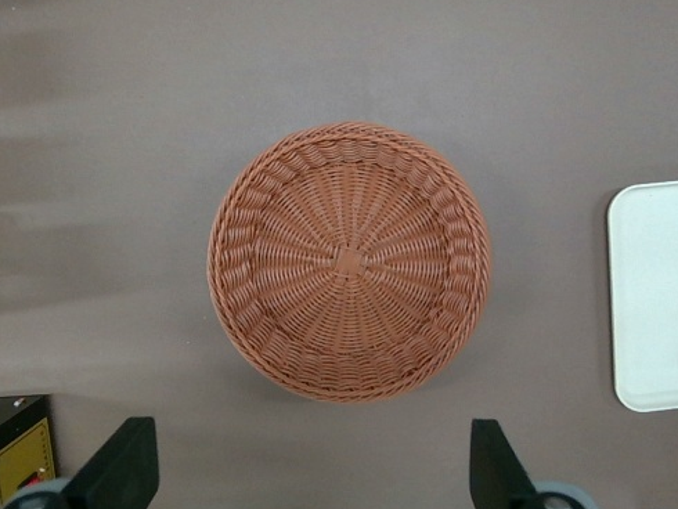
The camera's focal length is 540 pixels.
Estimate the true distance between point [161, 500] and point [271, 89]. No need to be exact. Tell me briefly.
Close to 502 millimetres.

How much distance separates the camera from point [671, 140]? No need to be exact. Answer in a sentence.
It's 585 millimetres away.

I want to know how far point [161, 500] is from the camera. No need to be exact. Answer in a sentence.
I'd say 651 millimetres.

distance from camera to point [433, 490]? No need to be exact. Answer in a sentence.
I'd estimate 640 millimetres.

camera to point [271, 89] distance pls
No need to be exact. Answer in a sentence.
I'd estimate 593 millimetres.

Give me the range from the camera to point [417, 36]. No need to be exact. Answer in a sentence.
Point [417, 36] sits about 582 millimetres away.

